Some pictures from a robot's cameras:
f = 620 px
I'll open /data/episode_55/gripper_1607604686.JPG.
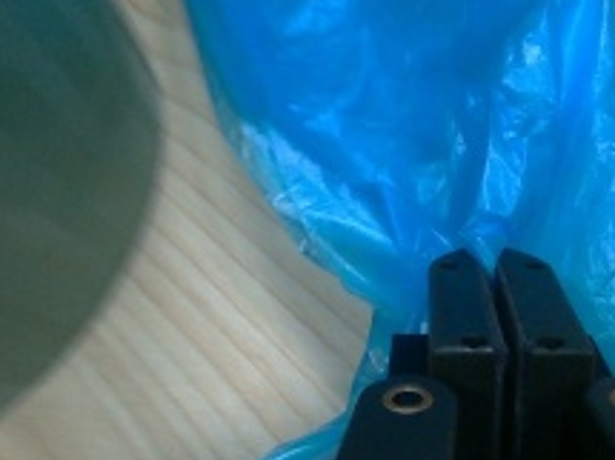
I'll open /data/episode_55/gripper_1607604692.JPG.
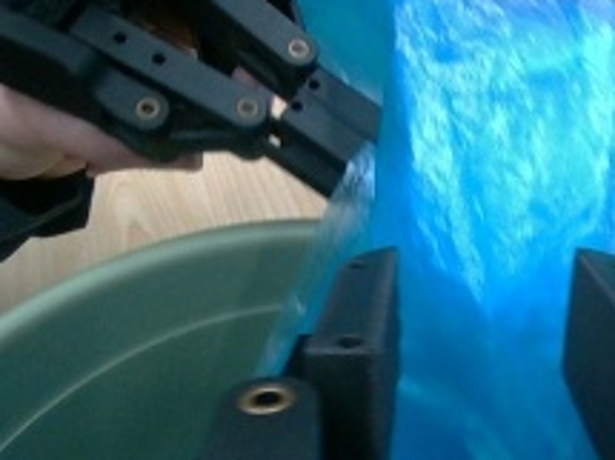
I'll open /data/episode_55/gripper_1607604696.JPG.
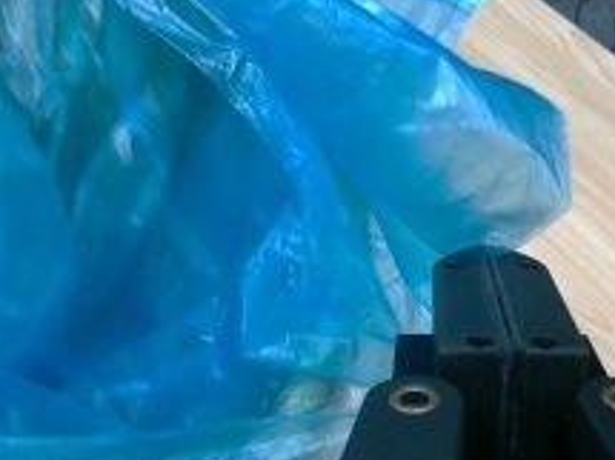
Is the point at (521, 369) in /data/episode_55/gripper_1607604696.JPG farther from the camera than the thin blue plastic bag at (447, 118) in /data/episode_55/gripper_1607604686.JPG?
Nope.

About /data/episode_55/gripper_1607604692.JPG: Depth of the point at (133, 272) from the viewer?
~0.179 m.

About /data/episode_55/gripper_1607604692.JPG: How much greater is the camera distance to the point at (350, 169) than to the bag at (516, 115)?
~0.022 m.

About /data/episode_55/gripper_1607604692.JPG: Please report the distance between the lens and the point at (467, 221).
~0.124 m.

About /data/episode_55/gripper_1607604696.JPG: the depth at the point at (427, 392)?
~0.072 m.

